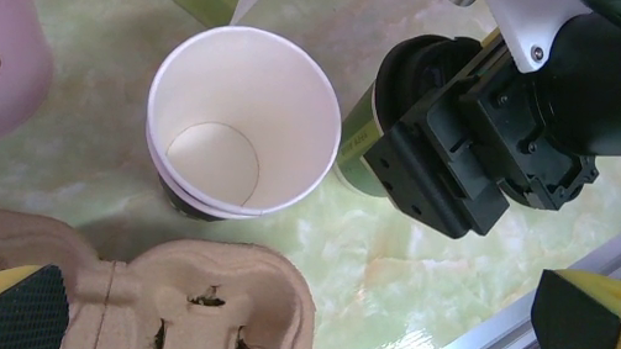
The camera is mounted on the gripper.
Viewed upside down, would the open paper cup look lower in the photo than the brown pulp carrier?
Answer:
yes
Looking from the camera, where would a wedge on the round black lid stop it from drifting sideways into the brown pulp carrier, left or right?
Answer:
left
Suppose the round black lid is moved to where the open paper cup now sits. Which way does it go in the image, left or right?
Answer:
left
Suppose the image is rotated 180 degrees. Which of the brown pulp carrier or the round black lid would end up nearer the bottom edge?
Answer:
the round black lid
